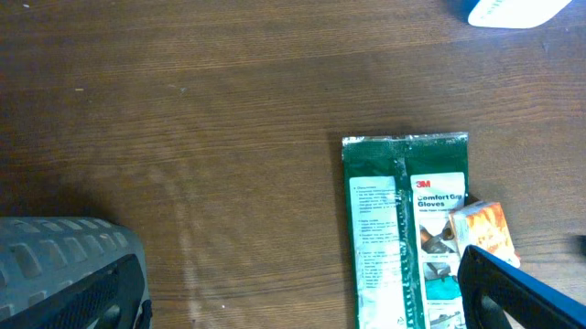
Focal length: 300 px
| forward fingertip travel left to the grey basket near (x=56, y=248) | 10 centimetres |
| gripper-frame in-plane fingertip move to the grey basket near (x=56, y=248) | Left: 18 centimetres, then down: 8 centimetres |
